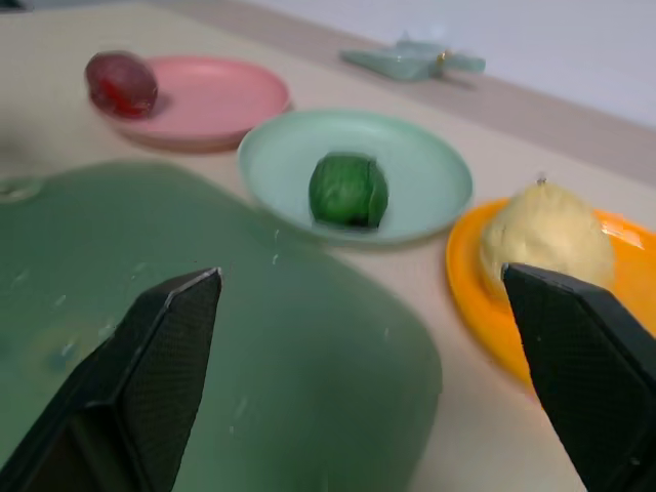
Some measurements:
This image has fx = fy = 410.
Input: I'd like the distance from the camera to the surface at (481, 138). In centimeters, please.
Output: About 44 centimeters from the camera.
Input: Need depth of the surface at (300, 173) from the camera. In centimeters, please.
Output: It's roughly 34 centimeters from the lens.
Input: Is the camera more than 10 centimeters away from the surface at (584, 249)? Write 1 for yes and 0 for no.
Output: 1
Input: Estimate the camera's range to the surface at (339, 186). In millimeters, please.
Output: Approximately 268 millimeters.
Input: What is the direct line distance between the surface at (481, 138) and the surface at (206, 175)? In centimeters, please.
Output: About 29 centimeters, straight-line.
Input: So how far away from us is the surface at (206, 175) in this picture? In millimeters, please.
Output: Roughly 337 millimeters from the viewpoint.
